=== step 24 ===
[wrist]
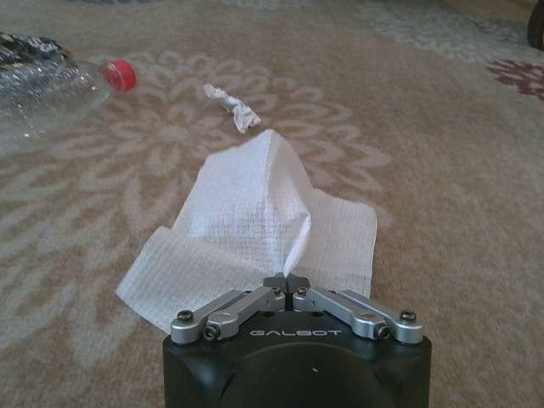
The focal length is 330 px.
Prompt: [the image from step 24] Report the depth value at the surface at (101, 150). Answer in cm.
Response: 31.0

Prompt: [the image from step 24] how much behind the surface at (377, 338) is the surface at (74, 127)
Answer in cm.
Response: 20.6

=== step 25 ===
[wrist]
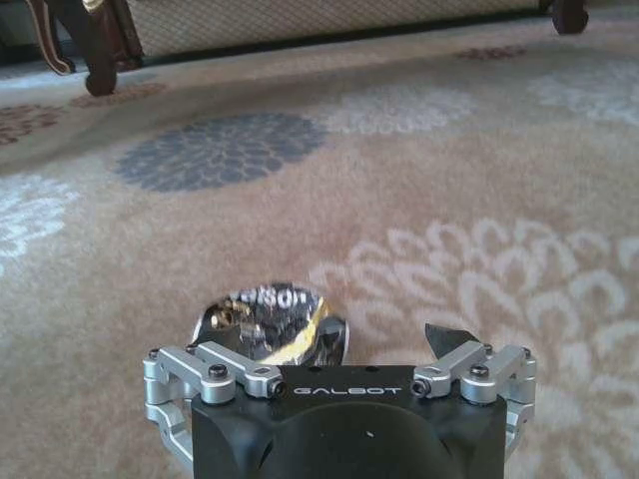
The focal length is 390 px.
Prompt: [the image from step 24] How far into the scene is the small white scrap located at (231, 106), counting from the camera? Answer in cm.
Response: 37.8

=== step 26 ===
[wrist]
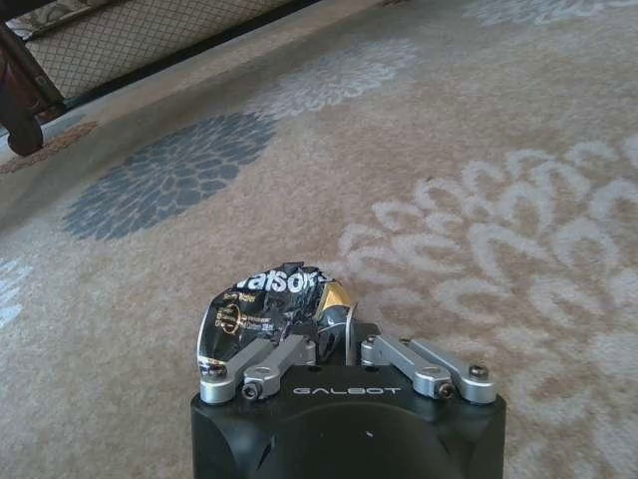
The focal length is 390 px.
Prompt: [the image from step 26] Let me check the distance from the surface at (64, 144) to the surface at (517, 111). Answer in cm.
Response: 114.6

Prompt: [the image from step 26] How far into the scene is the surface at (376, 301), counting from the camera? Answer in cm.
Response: 28.1

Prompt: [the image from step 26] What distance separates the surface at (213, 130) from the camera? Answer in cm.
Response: 72.2

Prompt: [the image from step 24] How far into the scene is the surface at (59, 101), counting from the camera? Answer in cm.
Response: 34.7

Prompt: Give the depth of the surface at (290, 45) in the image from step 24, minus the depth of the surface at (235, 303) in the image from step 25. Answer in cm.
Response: 30.5

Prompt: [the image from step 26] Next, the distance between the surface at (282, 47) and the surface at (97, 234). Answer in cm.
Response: 80.1

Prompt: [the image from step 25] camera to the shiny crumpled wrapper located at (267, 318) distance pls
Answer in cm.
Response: 25.6

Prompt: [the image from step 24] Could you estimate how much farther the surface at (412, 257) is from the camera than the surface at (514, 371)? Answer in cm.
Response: 5.7

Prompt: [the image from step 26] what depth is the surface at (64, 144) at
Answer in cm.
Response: 108.6

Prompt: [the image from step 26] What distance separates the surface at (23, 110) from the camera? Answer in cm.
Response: 112.6

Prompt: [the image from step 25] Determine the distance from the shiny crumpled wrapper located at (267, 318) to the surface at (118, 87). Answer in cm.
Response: 137.1

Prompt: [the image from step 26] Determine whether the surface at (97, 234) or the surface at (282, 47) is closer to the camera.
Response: surface at (97, 234)

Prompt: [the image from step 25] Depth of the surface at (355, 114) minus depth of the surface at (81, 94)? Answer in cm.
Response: -51.0

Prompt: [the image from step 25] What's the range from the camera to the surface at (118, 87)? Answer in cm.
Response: 132.5

